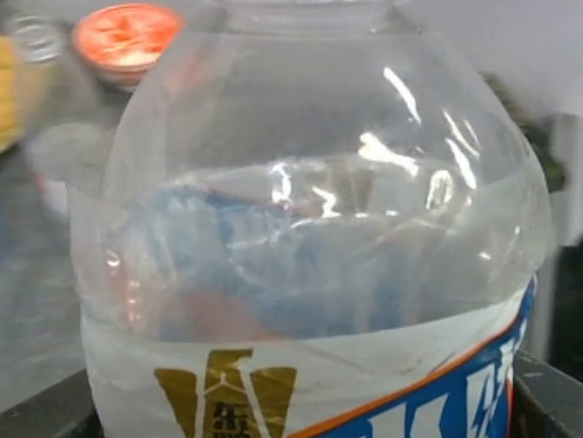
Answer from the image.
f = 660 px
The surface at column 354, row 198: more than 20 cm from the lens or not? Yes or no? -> no
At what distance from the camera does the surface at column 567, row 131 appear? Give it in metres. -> 0.734 m
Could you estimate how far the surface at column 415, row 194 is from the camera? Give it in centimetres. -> 7.4 cm
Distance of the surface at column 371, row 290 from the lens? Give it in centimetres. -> 7.0 cm
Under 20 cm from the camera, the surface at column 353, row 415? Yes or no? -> yes
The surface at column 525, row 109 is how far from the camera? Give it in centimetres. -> 76.5 cm
